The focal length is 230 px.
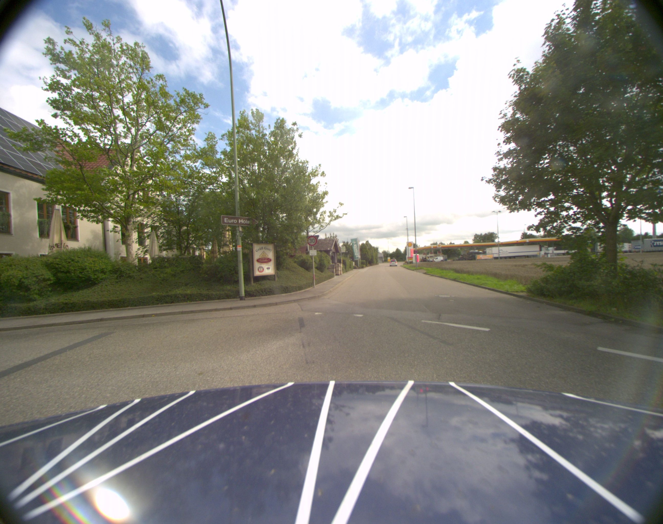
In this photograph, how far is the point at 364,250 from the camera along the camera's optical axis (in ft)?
193

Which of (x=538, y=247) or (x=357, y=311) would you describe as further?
(x=538, y=247)

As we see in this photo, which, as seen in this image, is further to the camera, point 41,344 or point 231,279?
point 231,279

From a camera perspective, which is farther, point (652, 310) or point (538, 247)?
point (538, 247)

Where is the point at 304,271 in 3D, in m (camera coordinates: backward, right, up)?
(-14.78, -1.79, -0.43)

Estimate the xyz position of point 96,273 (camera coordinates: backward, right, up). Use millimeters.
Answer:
(-7996, -8113, -310)

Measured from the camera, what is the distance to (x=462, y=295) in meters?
11.2

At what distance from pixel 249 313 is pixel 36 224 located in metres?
17.3

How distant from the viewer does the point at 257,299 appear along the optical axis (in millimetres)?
9444

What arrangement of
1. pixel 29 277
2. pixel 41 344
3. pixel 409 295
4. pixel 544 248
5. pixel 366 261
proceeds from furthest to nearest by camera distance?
pixel 544 248, pixel 366 261, pixel 409 295, pixel 29 277, pixel 41 344

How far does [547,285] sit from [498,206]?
11.7ft

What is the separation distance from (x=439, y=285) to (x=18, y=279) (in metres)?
18.7

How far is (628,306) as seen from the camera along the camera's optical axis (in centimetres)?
649

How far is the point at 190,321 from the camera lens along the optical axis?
23.1 feet

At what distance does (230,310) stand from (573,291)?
11474 mm

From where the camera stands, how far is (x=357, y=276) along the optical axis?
2540 cm

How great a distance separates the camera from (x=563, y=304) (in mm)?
7639

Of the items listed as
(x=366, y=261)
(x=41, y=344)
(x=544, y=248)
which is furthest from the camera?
(x=544, y=248)

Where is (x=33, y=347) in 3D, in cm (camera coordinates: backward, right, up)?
(-511, -658, -181)

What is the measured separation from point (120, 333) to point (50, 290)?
417 cm

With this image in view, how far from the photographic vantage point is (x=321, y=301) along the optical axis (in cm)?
1011

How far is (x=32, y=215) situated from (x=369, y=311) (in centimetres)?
2109

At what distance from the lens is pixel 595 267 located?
286 inches
